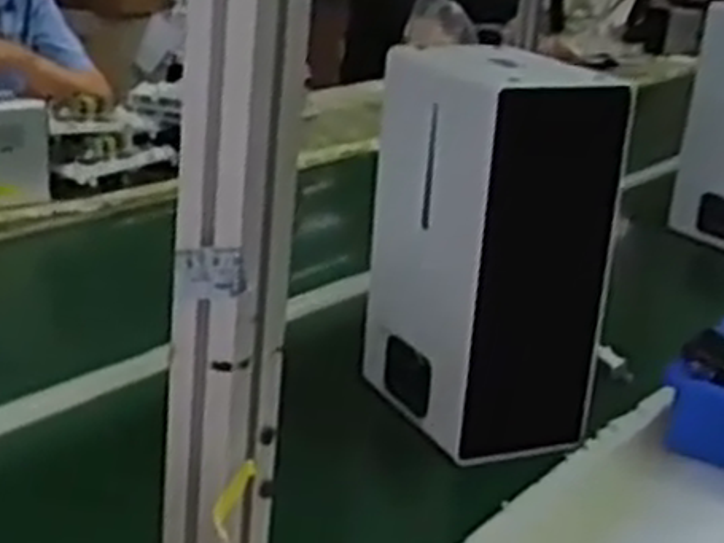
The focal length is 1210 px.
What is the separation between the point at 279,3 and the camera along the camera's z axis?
1.759 ft

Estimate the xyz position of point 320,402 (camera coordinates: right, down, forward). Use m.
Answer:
(-0.045, 0.141, 1.306)

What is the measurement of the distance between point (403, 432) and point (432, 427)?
0.05 metres

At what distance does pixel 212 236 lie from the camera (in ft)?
1.84

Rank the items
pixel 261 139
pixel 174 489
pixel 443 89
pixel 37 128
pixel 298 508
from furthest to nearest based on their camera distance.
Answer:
pixel 37 128 > pixel 298 508 > pixel 443 89 > pixel 174 489 > pixel 261 139

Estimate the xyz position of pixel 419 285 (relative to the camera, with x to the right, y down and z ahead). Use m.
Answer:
(0.054, 0.014, 1.139)

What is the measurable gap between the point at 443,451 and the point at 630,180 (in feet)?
3.76

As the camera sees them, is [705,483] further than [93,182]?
No

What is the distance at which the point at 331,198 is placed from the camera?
7.241 feet

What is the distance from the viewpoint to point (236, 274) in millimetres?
559

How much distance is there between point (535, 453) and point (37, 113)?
91.7 centimetres

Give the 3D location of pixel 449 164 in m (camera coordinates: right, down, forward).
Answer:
(0.078, -0.095, 1.089)

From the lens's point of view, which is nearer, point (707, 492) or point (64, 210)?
point (707, 492)

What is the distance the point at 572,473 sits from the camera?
106.5 cm

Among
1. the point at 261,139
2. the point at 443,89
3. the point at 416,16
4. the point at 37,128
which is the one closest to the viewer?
the point at 261,139

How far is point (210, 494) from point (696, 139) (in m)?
1.42

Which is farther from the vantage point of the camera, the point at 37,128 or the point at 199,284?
the point at 37,128

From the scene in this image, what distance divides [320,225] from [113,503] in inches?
53.18

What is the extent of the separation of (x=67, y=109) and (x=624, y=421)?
1009mm

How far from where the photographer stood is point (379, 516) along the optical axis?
1.19 m

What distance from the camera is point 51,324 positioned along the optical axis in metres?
1.71

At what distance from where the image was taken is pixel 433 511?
112.1cm

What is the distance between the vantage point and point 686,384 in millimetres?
1155
